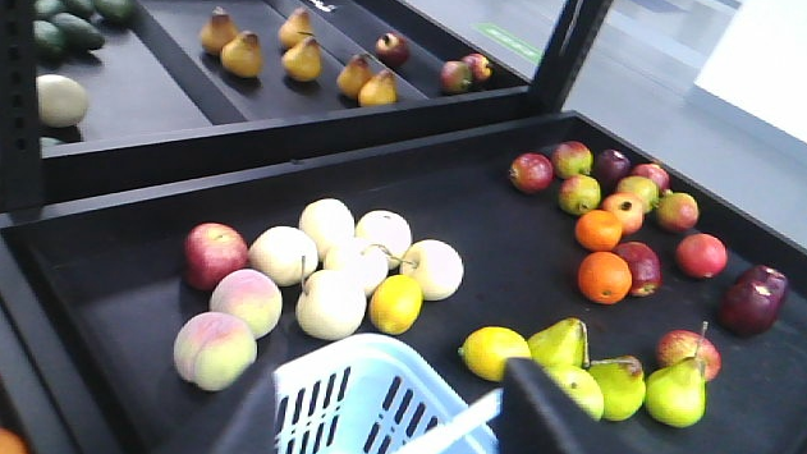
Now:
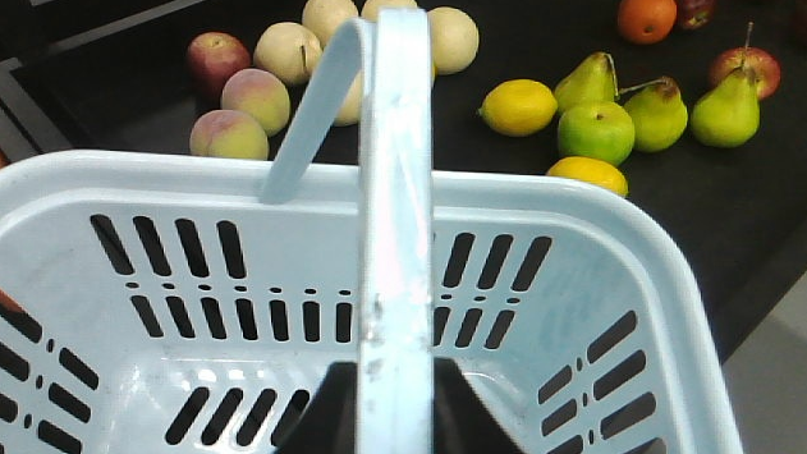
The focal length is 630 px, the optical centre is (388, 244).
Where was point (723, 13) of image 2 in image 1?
[664, 284]
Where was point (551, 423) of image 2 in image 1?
out of view
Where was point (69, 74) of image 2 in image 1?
[58, 238]
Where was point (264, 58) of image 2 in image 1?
[261, 257]
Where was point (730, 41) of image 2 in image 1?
[670, 311]
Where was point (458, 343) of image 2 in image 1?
out of view
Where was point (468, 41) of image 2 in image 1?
[453, 275]
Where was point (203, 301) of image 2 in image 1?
out of view
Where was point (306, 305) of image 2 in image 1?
out of view
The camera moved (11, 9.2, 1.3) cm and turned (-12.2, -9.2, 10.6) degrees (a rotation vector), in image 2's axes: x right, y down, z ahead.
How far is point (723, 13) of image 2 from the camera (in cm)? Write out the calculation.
Same point in image 1: (664, 284)
Lens distortion: small
With the camera's turn undone = (664, 284) rotated by (12.2, 9.2, -10.6) degrees = (791, 79)
Disparity in x = 791 - 723 = 68 px
Pixels from centre = 791 - 388 = 403 px
Depth = (focal length * move right - pixels from centre * move ahead) / disparity = (630 * 11 - 403 * 1.3) / 68 = (6930 - 523.9) / 68 = 6406.1 / 68 = 94.2 cm
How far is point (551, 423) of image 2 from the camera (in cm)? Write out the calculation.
Same point in image 1: out of view, so can't triangulate
Estimated depth: about 32.4 cm
